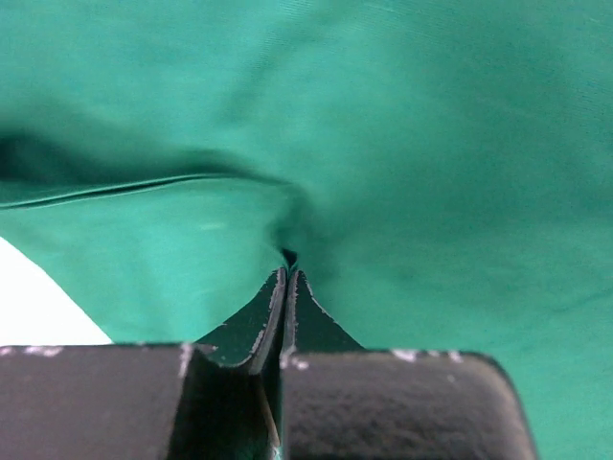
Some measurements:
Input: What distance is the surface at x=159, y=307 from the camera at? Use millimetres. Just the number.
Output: 226
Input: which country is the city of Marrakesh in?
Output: Marrakesh is in Morocco.
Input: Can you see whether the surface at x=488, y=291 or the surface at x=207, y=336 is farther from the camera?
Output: surface at x=488, y=291
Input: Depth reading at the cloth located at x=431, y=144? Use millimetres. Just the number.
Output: 139
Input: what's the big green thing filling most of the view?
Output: It's a piece of green fabric.
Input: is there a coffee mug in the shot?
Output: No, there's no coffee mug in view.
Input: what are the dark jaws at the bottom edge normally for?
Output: gripping and picking things up
